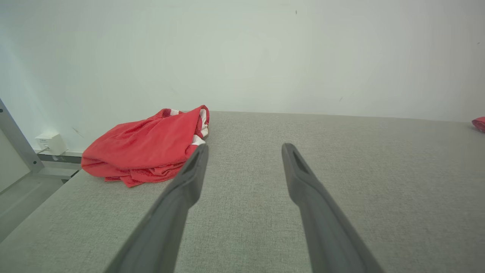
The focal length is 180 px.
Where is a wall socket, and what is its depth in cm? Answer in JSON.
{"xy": [51, 143], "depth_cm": 73.4}
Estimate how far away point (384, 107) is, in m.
0.608
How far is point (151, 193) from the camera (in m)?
0.245
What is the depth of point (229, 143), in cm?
33.6
